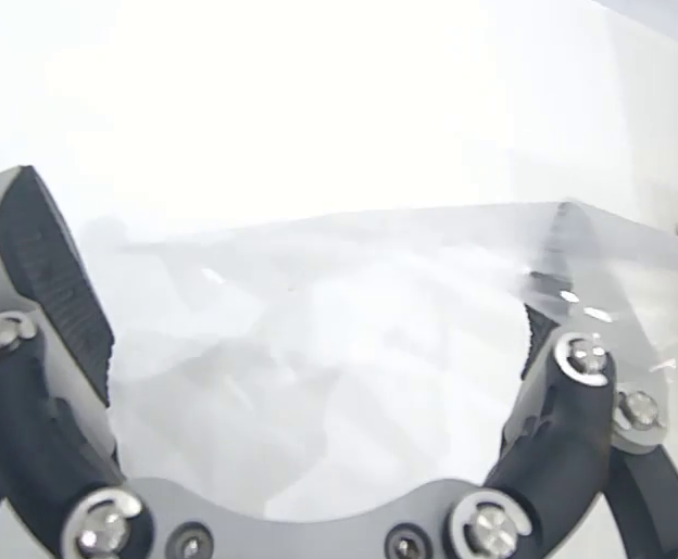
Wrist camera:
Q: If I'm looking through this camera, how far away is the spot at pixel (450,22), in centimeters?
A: That's 24.2 cm.
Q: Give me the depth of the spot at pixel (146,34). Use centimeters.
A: 17.3 cm from the camera.
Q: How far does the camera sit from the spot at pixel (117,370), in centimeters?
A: Maybe 15.5 cm.
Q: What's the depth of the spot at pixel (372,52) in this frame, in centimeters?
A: 21.7 cm.
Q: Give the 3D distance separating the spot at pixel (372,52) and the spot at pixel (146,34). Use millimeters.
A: Somewhere around 97 mm.
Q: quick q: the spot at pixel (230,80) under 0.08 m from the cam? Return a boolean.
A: false
